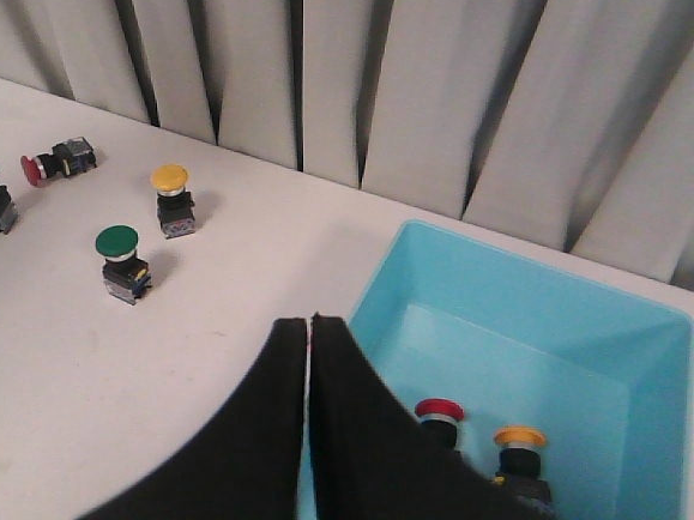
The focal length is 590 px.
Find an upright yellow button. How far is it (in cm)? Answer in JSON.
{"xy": [172, 177], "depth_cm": 60.9}
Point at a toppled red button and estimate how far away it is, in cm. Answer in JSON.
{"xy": [34, 170], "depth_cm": 68.7}
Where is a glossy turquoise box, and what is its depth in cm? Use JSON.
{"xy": [598, 315], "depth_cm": 50.5}
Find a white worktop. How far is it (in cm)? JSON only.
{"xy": [70, 339], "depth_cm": 55.6}
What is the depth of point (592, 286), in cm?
48.9
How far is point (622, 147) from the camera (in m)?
0.56
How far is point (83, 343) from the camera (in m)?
0.55
